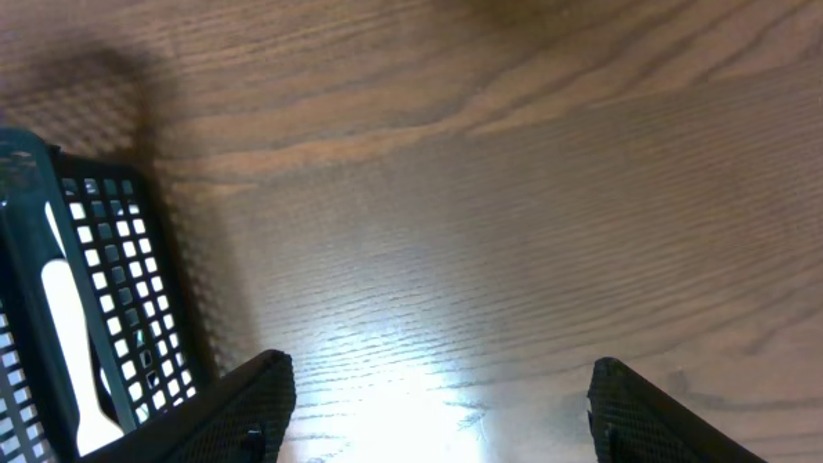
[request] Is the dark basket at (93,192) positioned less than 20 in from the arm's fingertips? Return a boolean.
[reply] True
